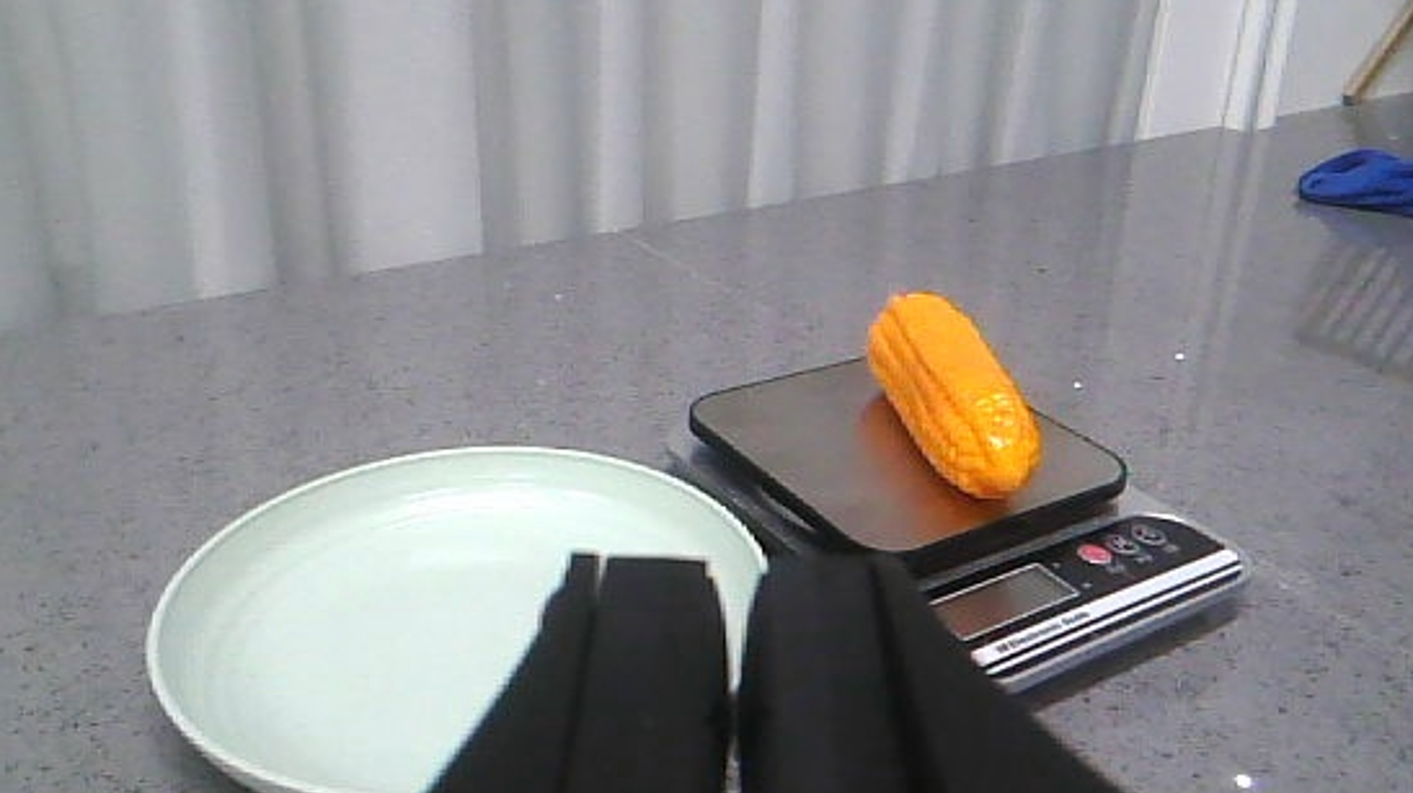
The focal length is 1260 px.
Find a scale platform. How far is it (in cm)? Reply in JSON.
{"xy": [1047, 579], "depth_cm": 45.1}
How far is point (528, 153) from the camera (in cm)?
84.4
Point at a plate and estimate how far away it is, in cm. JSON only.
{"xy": [337, 639], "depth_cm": 43.3}
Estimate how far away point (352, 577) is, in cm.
46.4
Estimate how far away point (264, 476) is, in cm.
54.7
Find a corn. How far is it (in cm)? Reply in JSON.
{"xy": [962, 406], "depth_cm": 46.1}
